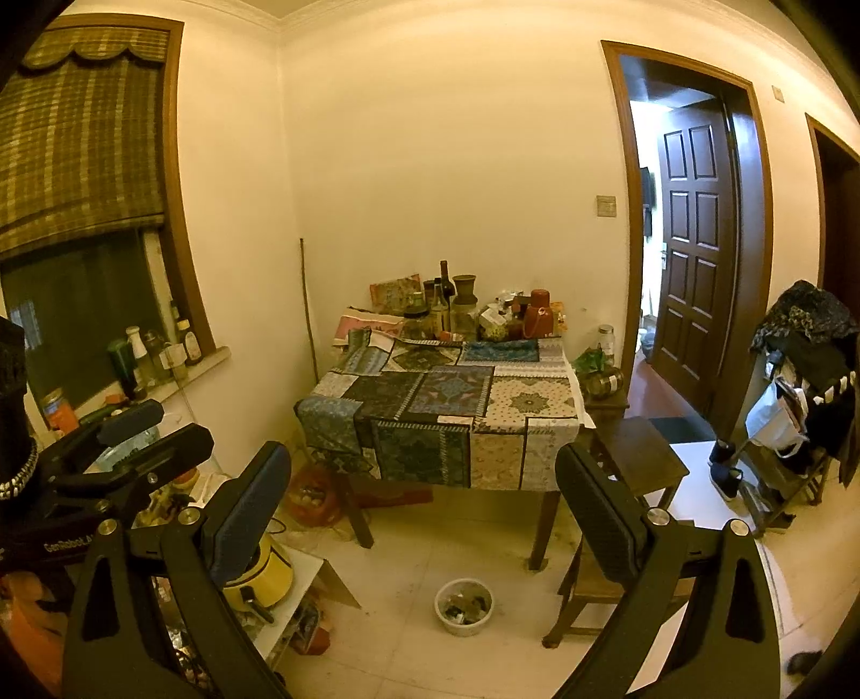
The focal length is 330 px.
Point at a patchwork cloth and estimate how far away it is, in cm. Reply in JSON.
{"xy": [446, 398], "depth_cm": 84.9}
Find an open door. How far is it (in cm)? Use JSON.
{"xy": [694, 237], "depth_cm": 139.9}
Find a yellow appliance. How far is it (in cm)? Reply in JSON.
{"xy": [264, 576], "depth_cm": 57.4}
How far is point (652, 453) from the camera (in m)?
0.86
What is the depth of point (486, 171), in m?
1.14
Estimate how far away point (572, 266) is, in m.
1.20
